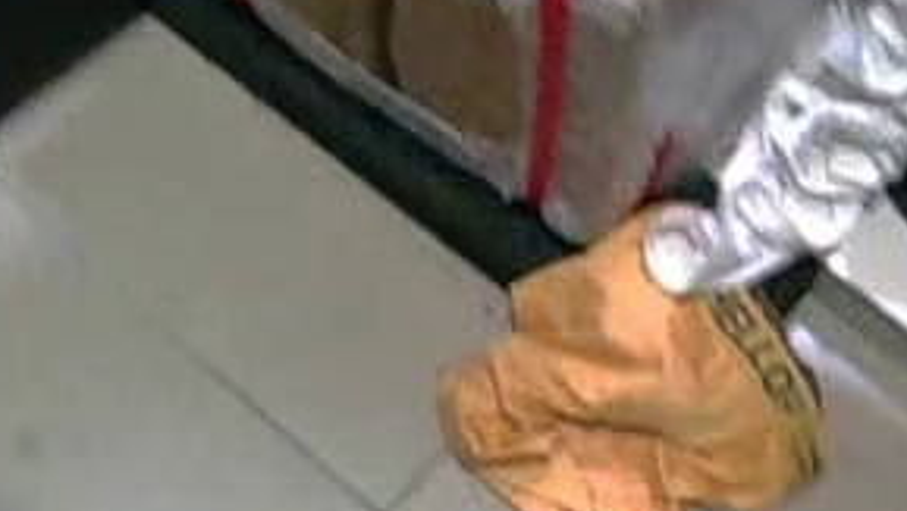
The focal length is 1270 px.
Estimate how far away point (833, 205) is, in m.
0.768
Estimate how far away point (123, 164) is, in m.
0.796
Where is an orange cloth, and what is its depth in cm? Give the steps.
Location: (632, 418)
Edge pixels: (483, 482), (778, 320)
Span in pixels = sqrt((778 - 483)**2 + (482 - 320)**2) = 337 px
Actual span ~ 19.8 cm
Distance from the camera = focal length * actual span / span in pixels = 1270 * 19.8 / 337 = 74.6 cm
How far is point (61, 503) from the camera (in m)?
0.717
